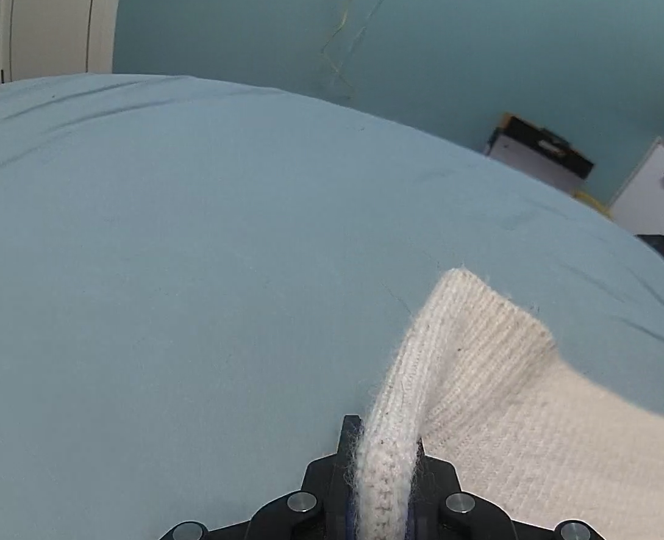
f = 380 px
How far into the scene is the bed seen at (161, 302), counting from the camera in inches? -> 10.5
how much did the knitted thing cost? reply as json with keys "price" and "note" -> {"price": null, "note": "can't tell the price from a photo"}
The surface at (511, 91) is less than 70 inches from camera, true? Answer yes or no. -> yes
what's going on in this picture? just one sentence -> a black gripper is pinching the ribbed edge of a cream knitted garment over a big blue cloth-covered surface, with a blue-green wall behind it.
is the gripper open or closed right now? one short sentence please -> it's closed on some fabric.
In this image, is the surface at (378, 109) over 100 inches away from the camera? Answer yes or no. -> no
